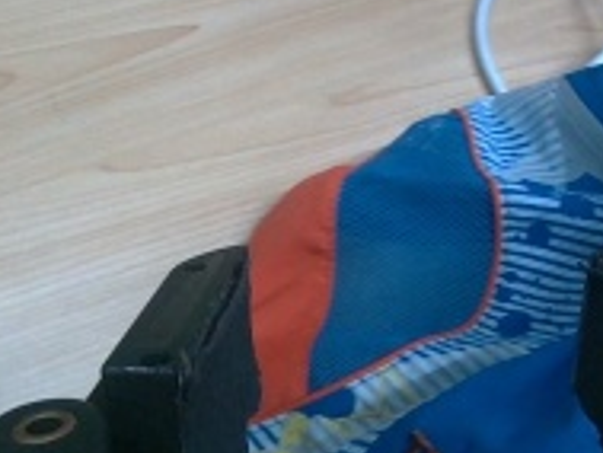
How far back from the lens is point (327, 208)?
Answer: Estimated at 0.220 metres.
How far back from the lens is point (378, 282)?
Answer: Estimated at 0.213 metres.
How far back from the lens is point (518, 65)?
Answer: Estimated at 0.299 metres.
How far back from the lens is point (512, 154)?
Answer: Estimated at 0.227 metres.
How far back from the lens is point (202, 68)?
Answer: Estimated at 0.281 metres.
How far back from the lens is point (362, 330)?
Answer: Estimated at 0.203 metres.
